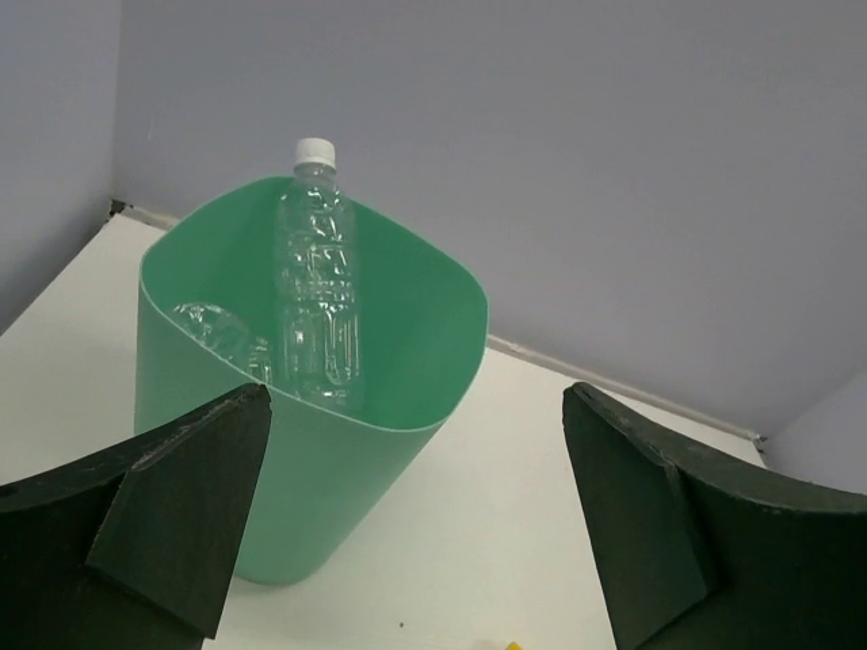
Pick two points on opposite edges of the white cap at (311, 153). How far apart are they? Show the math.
Actual size: about 2.9 cm
Edge pixels: (295, 153), (335, 153)
Size in the image = 335 - 295 = 40 px
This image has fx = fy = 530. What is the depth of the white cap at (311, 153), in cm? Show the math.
Depth = focal length * actual size / size in the image = 530 * 2.9 / 40 = 38.4 cm
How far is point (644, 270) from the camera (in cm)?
76.9
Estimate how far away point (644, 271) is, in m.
0.771
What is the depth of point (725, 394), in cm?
94.2
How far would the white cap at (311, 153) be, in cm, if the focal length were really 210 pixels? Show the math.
Depth = focal length * actual size / size in the image = 210 * 2.9 / 40 = 15.2 cm
